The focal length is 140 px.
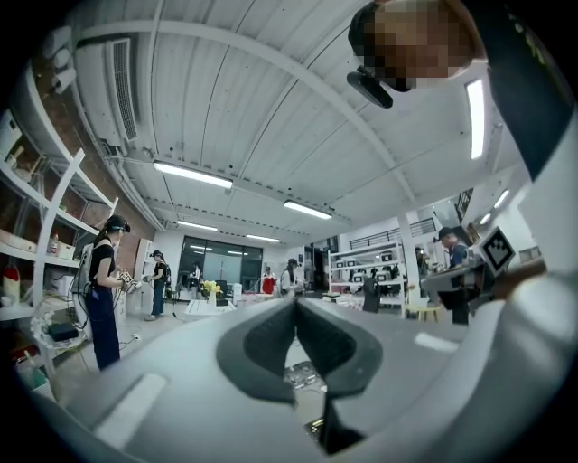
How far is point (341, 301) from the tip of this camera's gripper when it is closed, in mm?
2487

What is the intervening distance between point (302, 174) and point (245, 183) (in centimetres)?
103.9

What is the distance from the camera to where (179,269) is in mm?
3697

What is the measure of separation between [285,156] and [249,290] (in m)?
4.640

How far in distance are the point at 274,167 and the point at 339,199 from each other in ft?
5.410

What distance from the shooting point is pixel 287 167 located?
2.129 metres

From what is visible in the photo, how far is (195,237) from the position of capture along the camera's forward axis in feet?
13.736

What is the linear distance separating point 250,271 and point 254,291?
0.773 meters

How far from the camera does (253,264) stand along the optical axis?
5.017 meters

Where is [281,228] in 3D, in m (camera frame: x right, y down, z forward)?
(-0.404, -0.082, 4.857)

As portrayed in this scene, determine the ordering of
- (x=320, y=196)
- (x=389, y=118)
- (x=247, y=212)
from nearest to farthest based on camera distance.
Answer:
(x=389, y=118), (x=320, y=196), (x=247, y=212)

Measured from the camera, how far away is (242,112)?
4.002 ft

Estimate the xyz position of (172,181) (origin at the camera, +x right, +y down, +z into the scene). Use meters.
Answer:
(-2.454, -1.013, 2.168)

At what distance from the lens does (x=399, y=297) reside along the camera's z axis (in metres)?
2.355

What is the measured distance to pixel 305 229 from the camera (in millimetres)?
4887

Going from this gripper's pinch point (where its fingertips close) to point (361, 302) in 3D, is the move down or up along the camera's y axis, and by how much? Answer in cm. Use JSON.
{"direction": "down", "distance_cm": 119.3}

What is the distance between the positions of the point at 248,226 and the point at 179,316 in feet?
10.499

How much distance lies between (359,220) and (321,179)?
2.293 metres

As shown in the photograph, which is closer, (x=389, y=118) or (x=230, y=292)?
(x=389, y=118)

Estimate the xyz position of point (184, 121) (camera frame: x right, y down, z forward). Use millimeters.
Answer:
(-1356, -1372, 1158)

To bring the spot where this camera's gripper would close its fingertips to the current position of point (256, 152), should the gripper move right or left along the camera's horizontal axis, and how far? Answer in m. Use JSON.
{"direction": "left", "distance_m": 0.544}

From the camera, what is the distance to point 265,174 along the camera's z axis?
2.253m

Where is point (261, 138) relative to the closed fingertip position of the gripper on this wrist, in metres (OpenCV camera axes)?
(-0.423, -1.279, 1.480)

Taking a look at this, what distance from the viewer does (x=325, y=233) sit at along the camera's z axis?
505.2 cm

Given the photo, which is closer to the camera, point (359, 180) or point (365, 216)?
point (359, 180)

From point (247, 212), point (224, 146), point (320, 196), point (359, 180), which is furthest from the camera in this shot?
point (247, 212)

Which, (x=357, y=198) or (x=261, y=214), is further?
(x=261, y=214)
